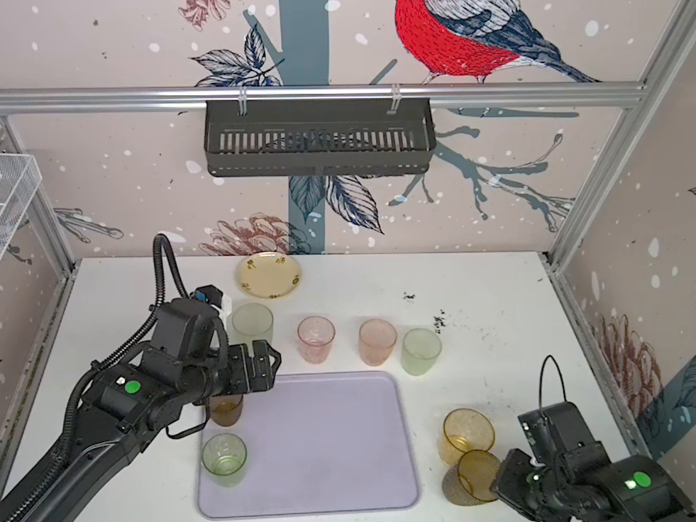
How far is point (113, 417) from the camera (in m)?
0.499
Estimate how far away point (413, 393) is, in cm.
99.5
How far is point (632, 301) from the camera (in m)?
1.117
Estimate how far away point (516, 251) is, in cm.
125.0
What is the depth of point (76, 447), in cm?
47.6
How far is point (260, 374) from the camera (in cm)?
67.3
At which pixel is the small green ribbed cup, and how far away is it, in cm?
(223, 454), 90.7 cm
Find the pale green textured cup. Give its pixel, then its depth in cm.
(422, 345), 99.7 cm
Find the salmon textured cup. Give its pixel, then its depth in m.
(377, 336), 0.998 m
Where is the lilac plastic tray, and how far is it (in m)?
(340, 442), 0.937 m
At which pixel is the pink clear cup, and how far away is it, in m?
(316, 332), 1.047 m
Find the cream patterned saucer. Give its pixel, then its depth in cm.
(264, 275), 119.3 cm
